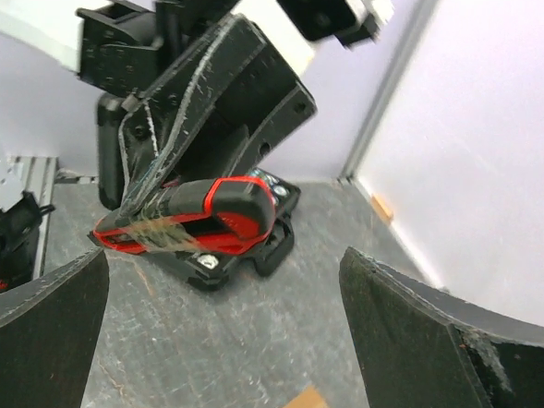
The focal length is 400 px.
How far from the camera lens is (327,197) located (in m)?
0.962

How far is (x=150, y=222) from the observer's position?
0.614ft

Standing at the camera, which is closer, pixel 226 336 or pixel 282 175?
pixel 226 336

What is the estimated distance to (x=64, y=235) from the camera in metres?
0.661

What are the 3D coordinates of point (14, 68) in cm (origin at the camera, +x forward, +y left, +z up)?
(67.7, 46.8, 24.7)

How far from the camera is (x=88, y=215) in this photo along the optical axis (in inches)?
28.13

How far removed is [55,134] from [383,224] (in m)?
0.738

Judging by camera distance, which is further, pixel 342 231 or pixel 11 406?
pixel 342 231

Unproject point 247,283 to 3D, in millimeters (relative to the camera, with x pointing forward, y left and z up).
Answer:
(693, 44, -139)

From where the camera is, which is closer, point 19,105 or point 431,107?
point 19,105

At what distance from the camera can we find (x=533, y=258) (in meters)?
0.672

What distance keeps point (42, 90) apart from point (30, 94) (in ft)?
0.085

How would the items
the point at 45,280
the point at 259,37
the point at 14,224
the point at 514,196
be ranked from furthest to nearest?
1. the point at 514,196
2. the point at 14,224
3. the point at 259,37
4. the point at 45,280

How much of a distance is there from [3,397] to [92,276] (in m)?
0.053

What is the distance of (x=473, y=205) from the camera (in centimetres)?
77.0

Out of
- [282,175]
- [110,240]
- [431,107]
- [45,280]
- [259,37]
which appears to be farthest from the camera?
[282,175]

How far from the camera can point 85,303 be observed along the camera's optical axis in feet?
0.383

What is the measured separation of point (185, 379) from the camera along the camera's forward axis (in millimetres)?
531

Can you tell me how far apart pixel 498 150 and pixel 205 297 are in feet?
1.828

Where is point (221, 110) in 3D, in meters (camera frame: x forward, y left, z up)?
(0.251, 0.033, 0.059)

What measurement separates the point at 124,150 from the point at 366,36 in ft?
0.501

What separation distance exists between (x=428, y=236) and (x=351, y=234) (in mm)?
153

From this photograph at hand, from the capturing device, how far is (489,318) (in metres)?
0.087
